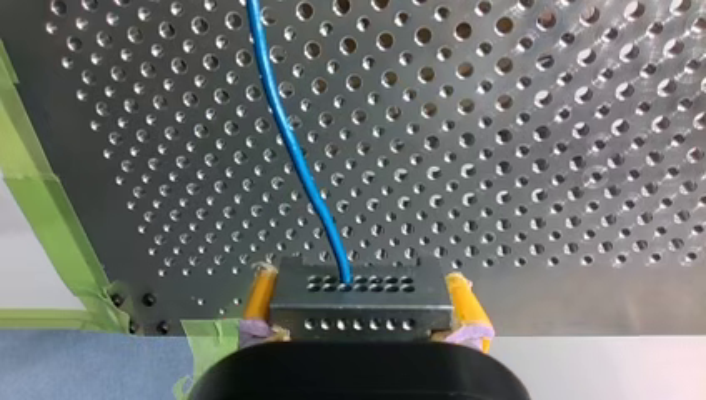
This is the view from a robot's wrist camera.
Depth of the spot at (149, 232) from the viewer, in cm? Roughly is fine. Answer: 36
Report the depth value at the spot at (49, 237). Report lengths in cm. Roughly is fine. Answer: 38
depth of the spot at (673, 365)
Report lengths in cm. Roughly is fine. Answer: 42
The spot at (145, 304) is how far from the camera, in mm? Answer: 402
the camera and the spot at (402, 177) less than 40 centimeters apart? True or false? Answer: true
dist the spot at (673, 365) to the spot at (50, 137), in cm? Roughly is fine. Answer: 51
